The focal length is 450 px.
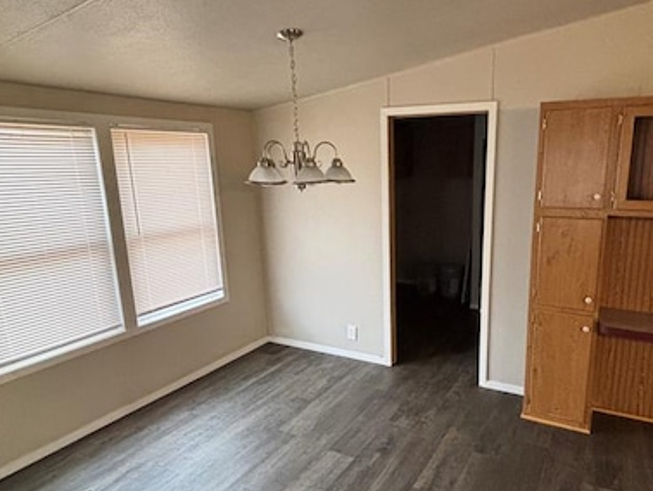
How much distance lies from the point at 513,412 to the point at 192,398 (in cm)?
242

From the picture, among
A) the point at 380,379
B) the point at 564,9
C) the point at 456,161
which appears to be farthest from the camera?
the point at 456,161

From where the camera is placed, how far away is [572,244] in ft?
8.33

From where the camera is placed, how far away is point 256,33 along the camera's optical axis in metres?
2.42

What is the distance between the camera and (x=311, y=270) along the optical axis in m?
4.23

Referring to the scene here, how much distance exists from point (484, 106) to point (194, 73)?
1.90m

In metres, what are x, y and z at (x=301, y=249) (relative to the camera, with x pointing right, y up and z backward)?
(-0.19, -0.05, -4.26)

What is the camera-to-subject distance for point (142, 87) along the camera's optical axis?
323 centimetres

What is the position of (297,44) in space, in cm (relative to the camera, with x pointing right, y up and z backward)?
(-13, 111, -260)

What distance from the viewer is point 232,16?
2.18 metres

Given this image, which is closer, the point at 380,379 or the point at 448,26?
the point at 448,26

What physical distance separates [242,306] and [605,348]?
312cm

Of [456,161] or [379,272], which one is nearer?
[379,272]

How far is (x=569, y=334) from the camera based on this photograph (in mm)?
2634

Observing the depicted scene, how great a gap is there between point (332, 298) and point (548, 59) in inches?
101

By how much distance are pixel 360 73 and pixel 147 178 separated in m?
1.74

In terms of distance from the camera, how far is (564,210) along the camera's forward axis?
99.8 inches

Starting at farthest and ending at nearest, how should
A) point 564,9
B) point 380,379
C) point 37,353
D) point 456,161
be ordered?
point 456,161
point 380,379
point 37,353
point 564,9

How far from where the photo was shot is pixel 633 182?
246 cm

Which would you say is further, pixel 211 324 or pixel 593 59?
pixel 211 324

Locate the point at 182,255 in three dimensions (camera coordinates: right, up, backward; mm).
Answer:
(-1112, -86, -3890)

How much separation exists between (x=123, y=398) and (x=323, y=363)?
1529 mm

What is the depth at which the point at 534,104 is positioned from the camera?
2.86 meters
